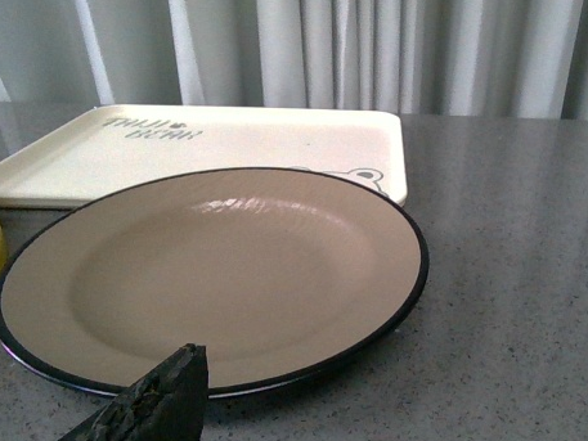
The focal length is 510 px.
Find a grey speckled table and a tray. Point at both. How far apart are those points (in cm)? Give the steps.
Grey speckled table: pixel (569, 291), depth ≈ 34.3 cm
Tray: pixel (209, 144), depth ≈ 57.2 cm
Offset across the image ≈ 34.2 cm
Depth offset = 57.2 - 34.3 = 22.9 cm
Total distance = √(offset across the image² + depth offset²) = √(34.2² + 22.9²) = 41.2 cm
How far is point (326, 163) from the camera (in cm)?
52.4
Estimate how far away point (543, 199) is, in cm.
46.7
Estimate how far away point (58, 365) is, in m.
0.20
